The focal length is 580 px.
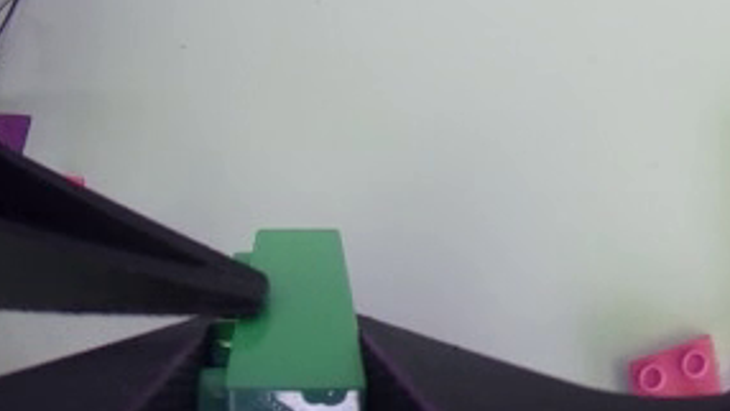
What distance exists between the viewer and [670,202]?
20.2cm

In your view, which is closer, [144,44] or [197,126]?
[197,126]

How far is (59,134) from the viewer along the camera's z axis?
22.24 inches

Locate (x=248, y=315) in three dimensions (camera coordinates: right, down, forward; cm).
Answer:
(-2.1, 2.0, 10.4)

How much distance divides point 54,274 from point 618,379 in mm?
196

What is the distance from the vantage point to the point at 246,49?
0.380m

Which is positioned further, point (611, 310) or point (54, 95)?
point (54, 95)

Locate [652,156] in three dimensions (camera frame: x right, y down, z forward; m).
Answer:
(0.114, -0.017, 0.209)

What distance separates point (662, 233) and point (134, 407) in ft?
0.653

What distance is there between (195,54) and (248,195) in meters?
0.145

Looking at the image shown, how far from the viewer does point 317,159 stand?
0.318 metres

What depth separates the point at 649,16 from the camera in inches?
8.56

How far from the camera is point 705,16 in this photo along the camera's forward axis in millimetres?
202

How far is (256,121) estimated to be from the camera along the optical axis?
14.07 inches

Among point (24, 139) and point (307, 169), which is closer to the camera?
point (307, 169)

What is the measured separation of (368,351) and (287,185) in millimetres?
242

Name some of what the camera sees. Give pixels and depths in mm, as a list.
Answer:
- green brick (307, 289): 117 mm

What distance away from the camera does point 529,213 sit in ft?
0.781
